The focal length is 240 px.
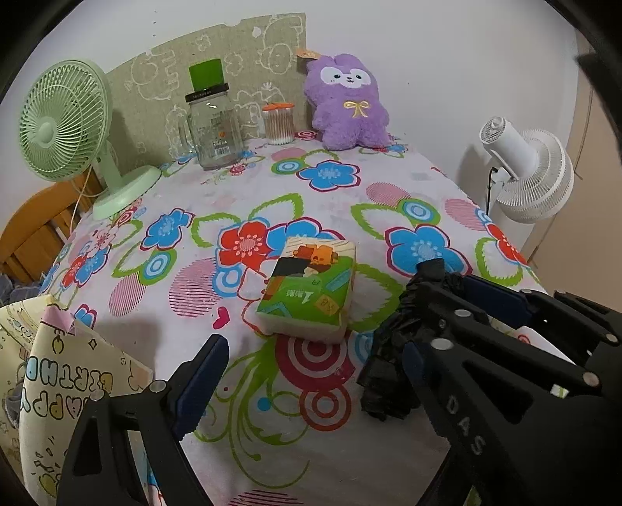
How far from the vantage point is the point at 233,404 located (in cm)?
11.6

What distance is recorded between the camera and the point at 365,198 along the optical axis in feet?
0.832

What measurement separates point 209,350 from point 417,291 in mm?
108

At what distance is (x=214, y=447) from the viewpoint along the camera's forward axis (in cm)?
9.5

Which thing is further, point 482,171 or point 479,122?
point 482,171

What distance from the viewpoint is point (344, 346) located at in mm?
140

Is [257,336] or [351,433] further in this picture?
[257,336]

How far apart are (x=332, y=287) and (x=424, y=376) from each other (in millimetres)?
85

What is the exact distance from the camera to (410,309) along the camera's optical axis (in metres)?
0.115

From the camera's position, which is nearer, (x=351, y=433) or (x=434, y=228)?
(x=351, y=433)

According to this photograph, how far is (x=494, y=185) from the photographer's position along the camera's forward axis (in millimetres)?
447

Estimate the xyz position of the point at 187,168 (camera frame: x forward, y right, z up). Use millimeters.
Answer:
(387, -230, 162)

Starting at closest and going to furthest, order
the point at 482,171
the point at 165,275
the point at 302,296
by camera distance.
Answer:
the point at 302,296 → the point at 165,275 → the point at 482,171

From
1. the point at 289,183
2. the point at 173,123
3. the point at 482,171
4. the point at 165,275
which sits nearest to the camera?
the point at 165,275

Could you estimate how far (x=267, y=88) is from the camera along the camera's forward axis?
39.4cm

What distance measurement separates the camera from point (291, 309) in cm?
13.5

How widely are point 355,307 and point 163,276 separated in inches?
6.85

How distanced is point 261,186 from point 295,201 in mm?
63

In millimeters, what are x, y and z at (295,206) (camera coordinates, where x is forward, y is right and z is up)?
(252, -16, 49)

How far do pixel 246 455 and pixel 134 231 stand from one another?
0.981 feet

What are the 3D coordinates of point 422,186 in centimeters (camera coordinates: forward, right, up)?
(27.4, 14.1, 8.7)

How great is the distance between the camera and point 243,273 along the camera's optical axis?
0.618ft

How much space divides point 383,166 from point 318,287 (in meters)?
0.244
